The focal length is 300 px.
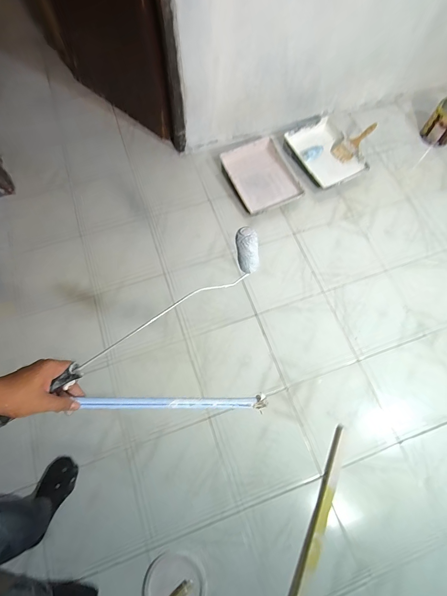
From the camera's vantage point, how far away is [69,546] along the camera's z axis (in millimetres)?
965

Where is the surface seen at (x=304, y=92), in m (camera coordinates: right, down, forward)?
(0.439, -1.119, 1.632)

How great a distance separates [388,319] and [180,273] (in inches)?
35.79

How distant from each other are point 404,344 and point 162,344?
39.59 inches

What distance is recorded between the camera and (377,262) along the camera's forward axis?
1.369m

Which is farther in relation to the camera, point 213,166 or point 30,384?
point 213,166

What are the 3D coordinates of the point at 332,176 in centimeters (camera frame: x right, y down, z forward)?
(55.9, -62.3, 154.0)

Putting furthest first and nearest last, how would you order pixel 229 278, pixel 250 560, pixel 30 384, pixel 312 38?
pixel 312 38 → pixel 229 278 → pixel 250 560 → pixel 30 384

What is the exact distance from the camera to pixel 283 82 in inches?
61.37

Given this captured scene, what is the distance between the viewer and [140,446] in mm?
1070

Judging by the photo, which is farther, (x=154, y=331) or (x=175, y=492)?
(x=154, y=331)

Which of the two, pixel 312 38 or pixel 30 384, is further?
pixel 312 38

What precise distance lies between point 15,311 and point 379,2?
7.265 feet

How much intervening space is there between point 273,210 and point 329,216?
0.275 m

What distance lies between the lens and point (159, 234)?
1422mm

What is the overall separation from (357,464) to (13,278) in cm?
164.5

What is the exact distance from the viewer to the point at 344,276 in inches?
52.53

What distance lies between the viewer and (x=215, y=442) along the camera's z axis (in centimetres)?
107.7

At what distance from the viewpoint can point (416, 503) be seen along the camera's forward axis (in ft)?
3.289

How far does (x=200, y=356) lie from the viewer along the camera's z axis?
1184 mm

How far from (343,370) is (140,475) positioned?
844mm

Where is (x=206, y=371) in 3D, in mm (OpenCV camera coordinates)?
(-66, 285, 1161)

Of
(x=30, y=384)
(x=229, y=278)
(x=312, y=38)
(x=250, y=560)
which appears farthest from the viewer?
(x=312, y=38)
